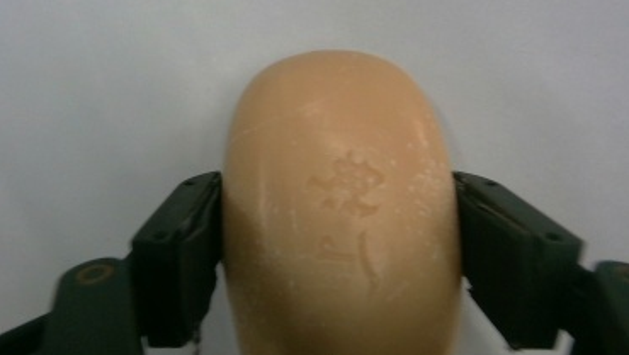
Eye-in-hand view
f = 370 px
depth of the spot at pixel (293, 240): 7.1 centimetres
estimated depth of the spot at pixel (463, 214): 8.4 centimetres
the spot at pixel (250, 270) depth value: 7.3 centimetres
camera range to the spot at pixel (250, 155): 7.7 centimetres
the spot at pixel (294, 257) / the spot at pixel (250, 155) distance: 2.3 centimetres
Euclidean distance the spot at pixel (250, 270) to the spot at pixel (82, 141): 7.4 centimetres
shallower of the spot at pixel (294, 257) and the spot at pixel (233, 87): the spot at pixel (294, 257)
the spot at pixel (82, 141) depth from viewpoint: 10.9 centimetres
